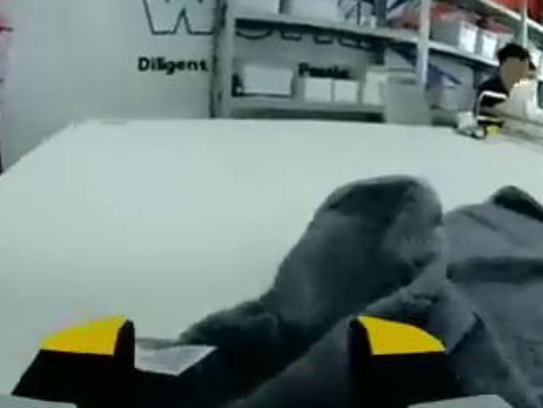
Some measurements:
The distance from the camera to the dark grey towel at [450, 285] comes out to 22.0 cm.
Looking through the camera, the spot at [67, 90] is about 216.6 cm away.
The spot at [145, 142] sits 72.3 cm from the camera.
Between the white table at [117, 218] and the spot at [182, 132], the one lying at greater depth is the spot at [182, 132].
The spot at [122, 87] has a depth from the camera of 237.3 cm.
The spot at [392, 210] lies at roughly 28.4 cm from the camera.
